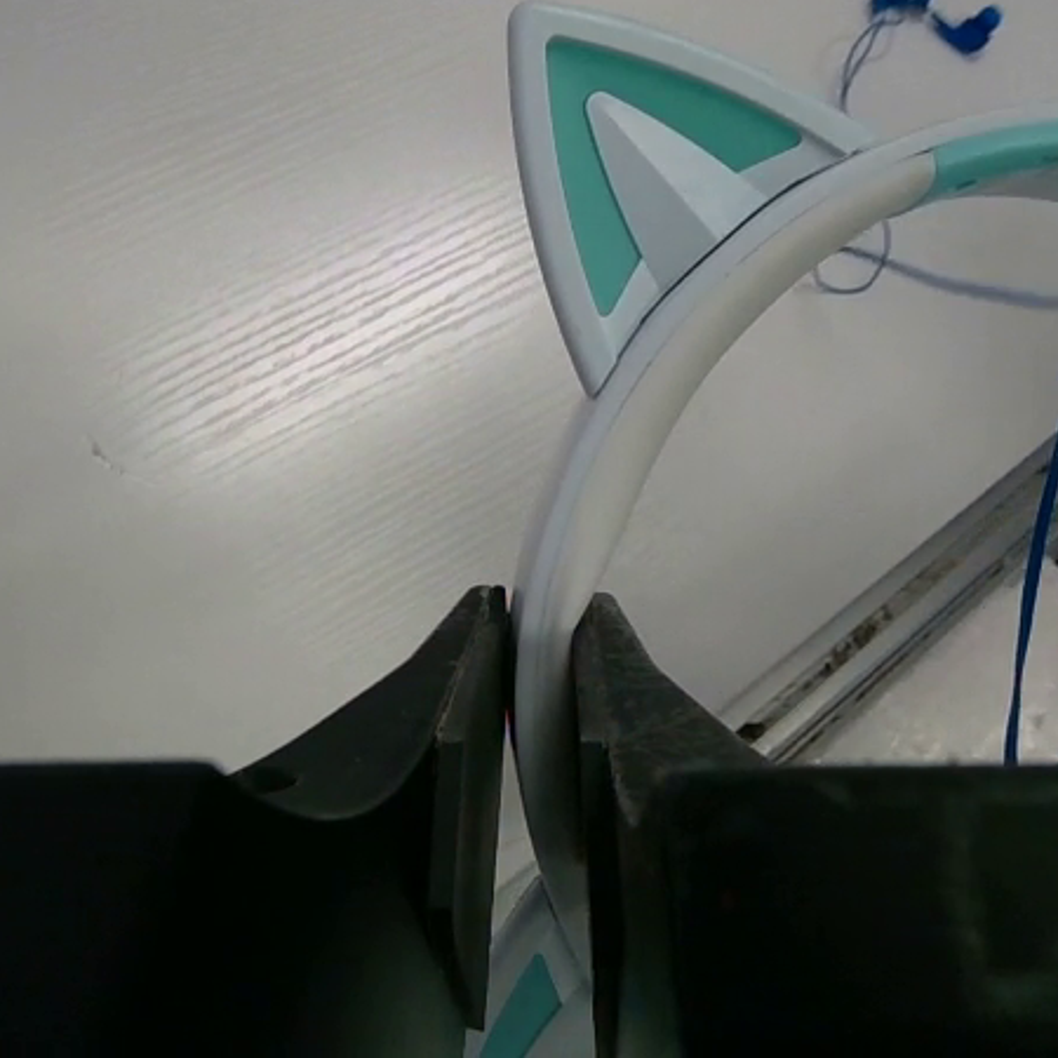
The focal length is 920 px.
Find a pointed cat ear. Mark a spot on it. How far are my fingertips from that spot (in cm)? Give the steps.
Where the fingertips would meet: pixel (541, 607), depth ≈ 14.9 cm
Pointed cat ear: pixel (652, 142), depth ≈ 12.3 cm
Forward = object depth − fingertip depth = 12.3 − 14.9 = -2.6 cm
Right of the fingertips ≈ 1.6 cm
Down from the fingertips ≈ -6.5 cm
Total distance = √(forward² + right² + down²) = √((-2.6)² + 1.6² + (-6.5)²) = 7.2 cm
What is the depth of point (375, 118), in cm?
34.4
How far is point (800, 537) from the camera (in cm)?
36.4
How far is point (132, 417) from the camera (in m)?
0.296
